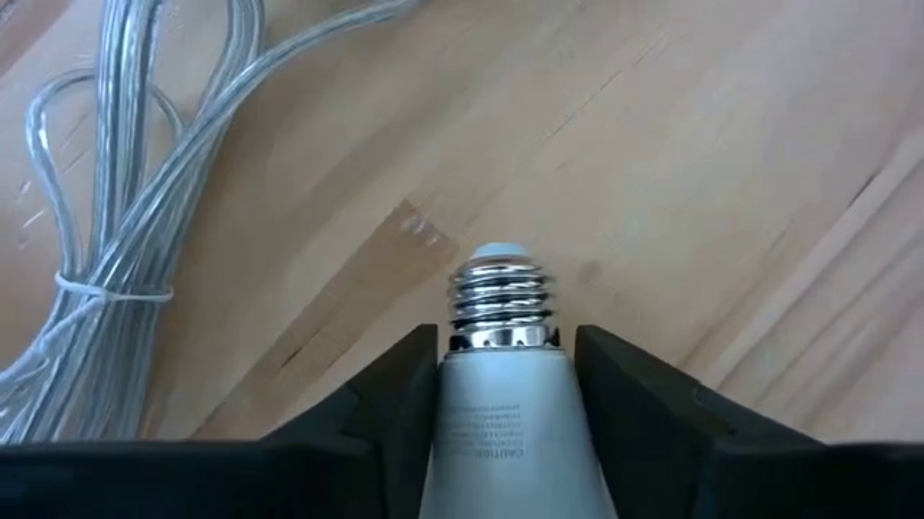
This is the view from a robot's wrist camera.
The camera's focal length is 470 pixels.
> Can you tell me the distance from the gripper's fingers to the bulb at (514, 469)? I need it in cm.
3.3 centimetres
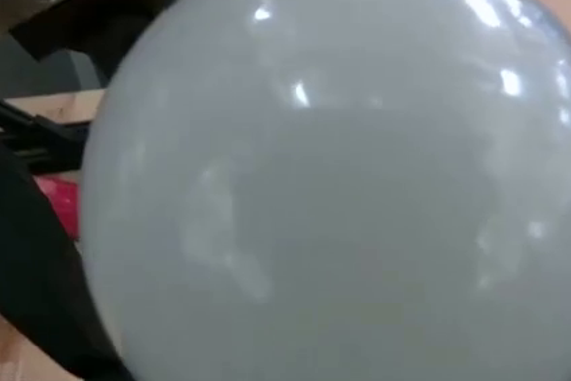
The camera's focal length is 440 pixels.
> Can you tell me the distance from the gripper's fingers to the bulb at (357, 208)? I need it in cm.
6.5 centimetres
